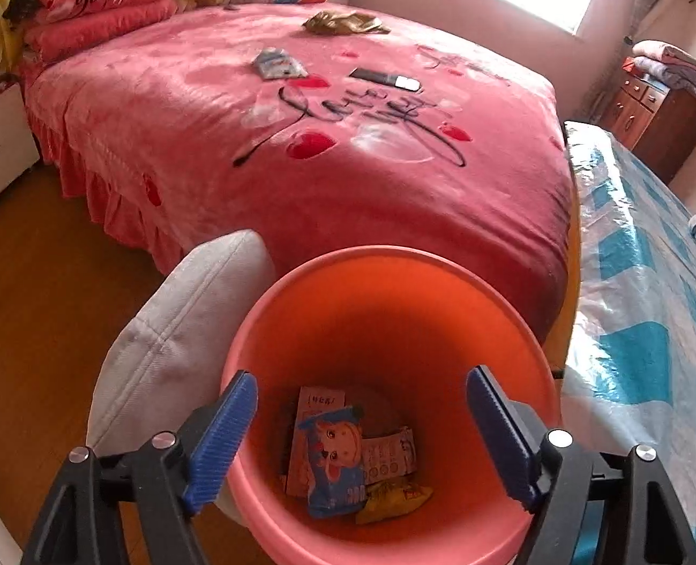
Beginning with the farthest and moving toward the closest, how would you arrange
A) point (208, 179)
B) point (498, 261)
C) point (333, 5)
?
point (333, 5) > point (208, 179) > point (498, 261)

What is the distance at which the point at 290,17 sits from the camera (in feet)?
3.06

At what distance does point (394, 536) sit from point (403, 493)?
59 millimetres

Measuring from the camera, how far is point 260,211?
0.35 m

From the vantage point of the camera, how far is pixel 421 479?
301 mm

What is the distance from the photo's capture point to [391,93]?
1.669ft

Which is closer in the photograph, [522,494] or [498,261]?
[522,494]

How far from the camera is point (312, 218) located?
333 millimetres

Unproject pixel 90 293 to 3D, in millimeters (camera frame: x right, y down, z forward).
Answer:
(-724, 29, 715)

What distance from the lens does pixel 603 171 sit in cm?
28.6

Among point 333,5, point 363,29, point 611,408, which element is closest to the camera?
point 611,408

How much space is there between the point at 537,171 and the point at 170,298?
0.50 metres

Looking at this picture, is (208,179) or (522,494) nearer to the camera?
(522,494)

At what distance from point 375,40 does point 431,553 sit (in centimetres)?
109.2

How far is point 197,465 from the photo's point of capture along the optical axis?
0.07 m

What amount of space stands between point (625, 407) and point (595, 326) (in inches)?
2.81

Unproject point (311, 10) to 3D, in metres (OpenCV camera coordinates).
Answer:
(-0.186, -1.257, 1.130)

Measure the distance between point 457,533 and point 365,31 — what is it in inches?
46.86

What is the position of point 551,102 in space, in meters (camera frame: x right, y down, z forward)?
(0.692, -0.627, 0.849)

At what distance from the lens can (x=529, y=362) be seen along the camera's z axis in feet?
0.66

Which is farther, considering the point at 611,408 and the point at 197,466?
the point at 611,408

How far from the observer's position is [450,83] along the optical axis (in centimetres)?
62.0

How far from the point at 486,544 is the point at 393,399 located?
0.24 meters
